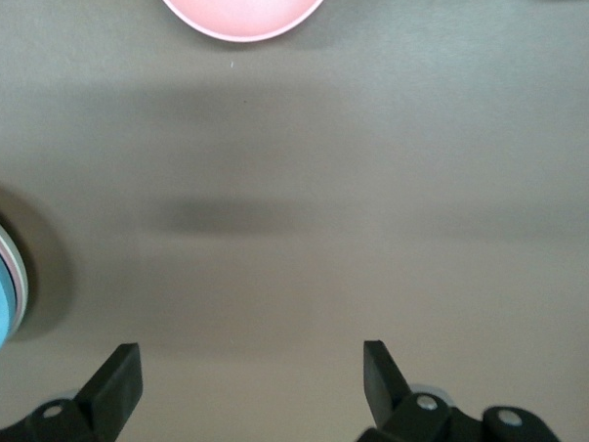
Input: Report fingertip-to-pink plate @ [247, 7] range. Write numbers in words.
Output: Twenty-four centimetres
